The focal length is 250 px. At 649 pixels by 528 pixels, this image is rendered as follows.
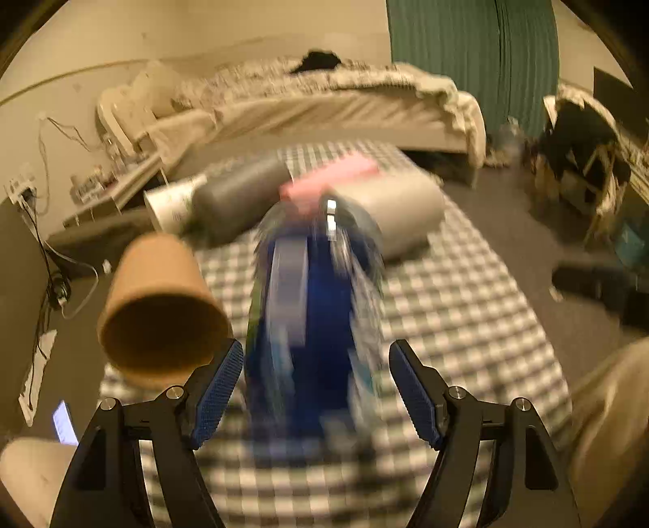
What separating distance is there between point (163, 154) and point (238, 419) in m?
1.351

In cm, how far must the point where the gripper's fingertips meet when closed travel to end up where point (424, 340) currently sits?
8.3

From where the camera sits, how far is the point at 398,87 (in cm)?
89.9

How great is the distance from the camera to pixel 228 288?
0.211 m

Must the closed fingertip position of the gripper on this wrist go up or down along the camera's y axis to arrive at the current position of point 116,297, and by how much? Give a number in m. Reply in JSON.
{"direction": "up", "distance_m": 0.025}

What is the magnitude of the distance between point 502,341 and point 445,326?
5.1 cm

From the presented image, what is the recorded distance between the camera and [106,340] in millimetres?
103

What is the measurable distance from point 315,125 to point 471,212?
3.011ft

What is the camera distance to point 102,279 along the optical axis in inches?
21.83

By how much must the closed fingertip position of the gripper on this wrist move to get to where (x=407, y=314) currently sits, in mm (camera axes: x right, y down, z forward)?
(69, -7, 46)

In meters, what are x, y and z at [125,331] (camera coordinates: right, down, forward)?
(-0.130, 0.036, 0.132)

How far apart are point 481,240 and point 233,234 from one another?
10.50 inches

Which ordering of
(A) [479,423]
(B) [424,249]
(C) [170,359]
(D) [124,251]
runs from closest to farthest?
1. (A) [479,423]
2. (C) [170,359]
3. (B) [424,249]
4. (D) [124,251]

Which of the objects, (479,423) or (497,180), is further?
(497,180)

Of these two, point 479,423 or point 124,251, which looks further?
point 124,251

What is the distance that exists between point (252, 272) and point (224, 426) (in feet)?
0.441

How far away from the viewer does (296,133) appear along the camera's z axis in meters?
1.032

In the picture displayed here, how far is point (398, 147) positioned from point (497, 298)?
1182 millimetres

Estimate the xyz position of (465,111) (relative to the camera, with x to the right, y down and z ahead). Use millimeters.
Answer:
(816, -902, 939)

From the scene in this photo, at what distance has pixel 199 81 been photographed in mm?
1063

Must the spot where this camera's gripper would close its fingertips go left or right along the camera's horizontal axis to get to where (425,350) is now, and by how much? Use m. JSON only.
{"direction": "right", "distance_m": 0.077}

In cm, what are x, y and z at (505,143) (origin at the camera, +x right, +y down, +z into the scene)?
(184.1, -129.7, 161.5)

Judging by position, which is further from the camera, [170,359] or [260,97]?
[260,97]

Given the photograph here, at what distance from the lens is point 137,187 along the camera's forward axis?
799 mm

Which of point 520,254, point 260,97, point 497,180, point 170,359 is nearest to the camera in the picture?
point 170,359

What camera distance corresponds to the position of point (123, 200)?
0.716 m

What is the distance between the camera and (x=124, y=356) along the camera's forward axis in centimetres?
12.2
